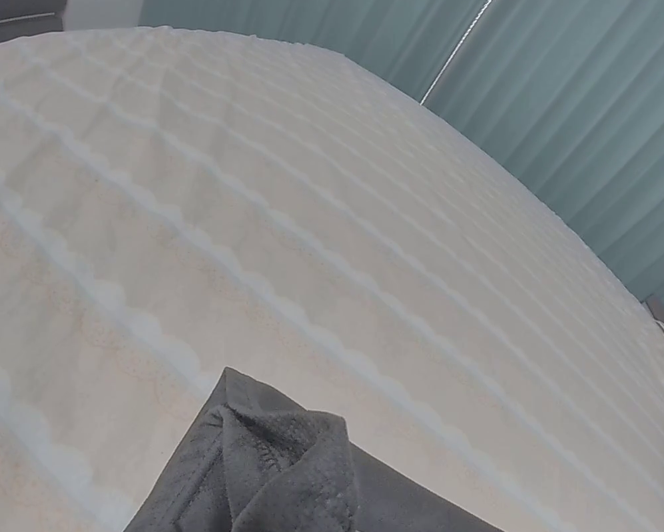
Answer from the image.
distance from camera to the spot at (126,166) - 0.26 metres
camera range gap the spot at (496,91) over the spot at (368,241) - 0.97 metres
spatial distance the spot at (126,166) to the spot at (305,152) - 0.21 metres
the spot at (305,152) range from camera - 0.42 metres
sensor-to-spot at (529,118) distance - 1.29 metres
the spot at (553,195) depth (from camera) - 1.36 metres
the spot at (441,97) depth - 1.41 metres
